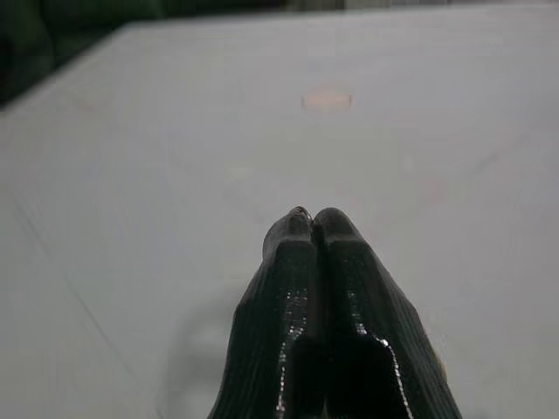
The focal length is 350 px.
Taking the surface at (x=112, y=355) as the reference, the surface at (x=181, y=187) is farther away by 10 cm.
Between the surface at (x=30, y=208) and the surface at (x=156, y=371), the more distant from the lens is the surface at (x=30, y=208).
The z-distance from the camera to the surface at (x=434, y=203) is 23 cm.
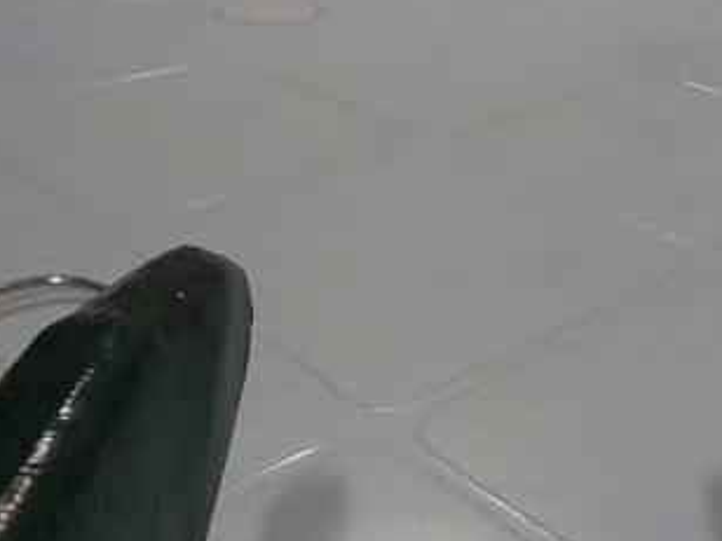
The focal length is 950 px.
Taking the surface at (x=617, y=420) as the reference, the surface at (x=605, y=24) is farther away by 24 cm.
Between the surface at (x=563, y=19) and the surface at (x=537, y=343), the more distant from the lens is the surface at (x=563, y=19).
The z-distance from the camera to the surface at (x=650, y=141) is 32 cm.
